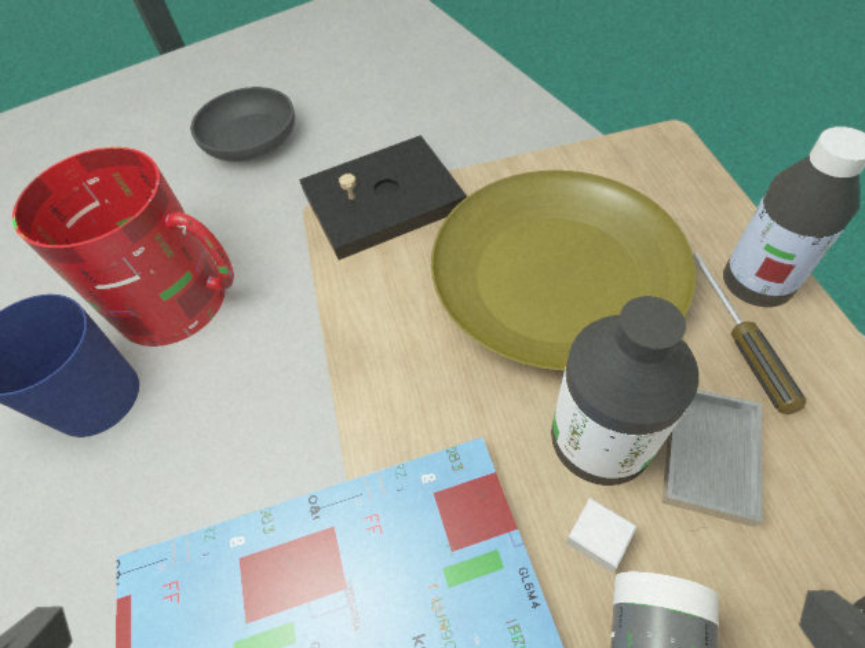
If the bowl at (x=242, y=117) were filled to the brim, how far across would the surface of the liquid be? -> 3.8 inches.
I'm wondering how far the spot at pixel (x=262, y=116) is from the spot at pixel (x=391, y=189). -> 7.7 inches.
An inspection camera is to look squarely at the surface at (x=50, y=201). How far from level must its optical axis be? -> 0 deg.
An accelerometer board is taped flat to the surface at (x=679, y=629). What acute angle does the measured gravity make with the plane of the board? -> 88 deg.
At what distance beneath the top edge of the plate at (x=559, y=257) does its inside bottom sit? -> 0.9 inches.
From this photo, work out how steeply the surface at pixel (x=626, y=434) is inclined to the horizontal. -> 90 deg.
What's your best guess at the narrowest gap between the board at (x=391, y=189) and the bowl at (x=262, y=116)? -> 2.2 inches.
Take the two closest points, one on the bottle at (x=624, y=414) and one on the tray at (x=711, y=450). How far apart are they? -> 0.3 inches.
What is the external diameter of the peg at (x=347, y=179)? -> 0.6 inches.
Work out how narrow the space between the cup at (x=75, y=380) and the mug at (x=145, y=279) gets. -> 0.4 inches.
